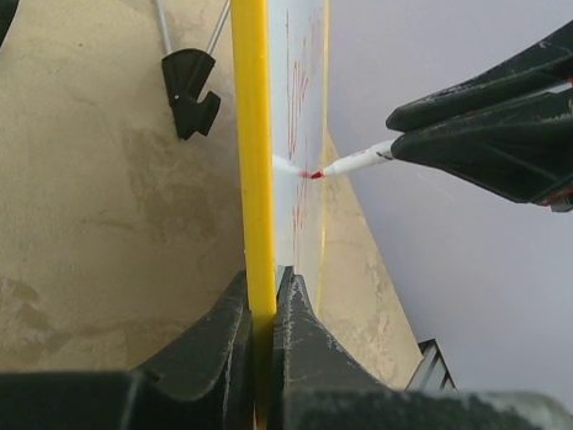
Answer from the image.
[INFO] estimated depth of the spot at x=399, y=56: 0.63 metres
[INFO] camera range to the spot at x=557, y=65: 0.20 metres
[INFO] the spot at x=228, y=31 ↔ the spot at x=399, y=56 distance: 0.25 metres
